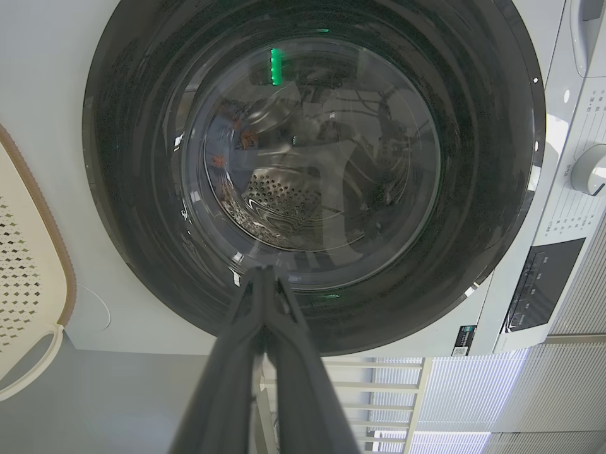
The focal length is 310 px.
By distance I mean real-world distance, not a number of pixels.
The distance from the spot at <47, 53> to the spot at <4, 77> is 6.6 centimetres.
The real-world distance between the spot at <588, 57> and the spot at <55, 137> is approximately 54.0 centimetres.
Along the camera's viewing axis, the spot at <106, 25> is 26.3 centimetres out.
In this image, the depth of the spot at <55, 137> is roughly 31.8 centimetres.
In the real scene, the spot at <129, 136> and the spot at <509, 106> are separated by 34.8 centimetres, point to point.
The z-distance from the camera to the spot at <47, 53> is 27.6 centimetres.
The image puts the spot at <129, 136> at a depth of 28.6 centimetres.
